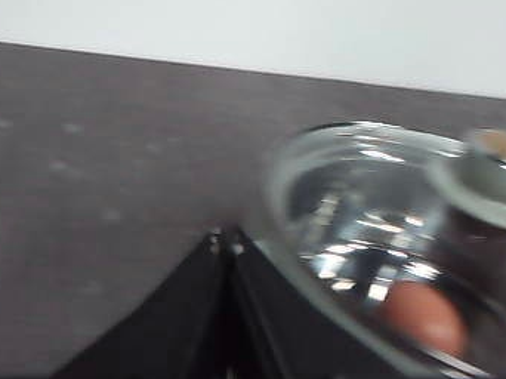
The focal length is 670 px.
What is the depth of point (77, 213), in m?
0.541
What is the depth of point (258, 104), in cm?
82.0
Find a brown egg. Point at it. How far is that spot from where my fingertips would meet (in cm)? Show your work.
Where the fingertips would meet: at (225, 249), depth ~ 13.3 cm
Brown egg: at (413, 305), depth ~ 39.7 cm
Forward = object depth - fingertip depth = 39.7 - 13.3 = 26.4 cm
Right of the fingertips ~ 11.1 cm
Down from the fingertips ~ 8.7 cm
Total distance = sqrt(forward**2 + right**2 + down**2) = sqrt(26.4**2 + 11.1**2 + 8.7**2) = 29.9 cm
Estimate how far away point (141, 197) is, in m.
0.582
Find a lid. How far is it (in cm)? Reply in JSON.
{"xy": [419, 256], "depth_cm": 47.5}
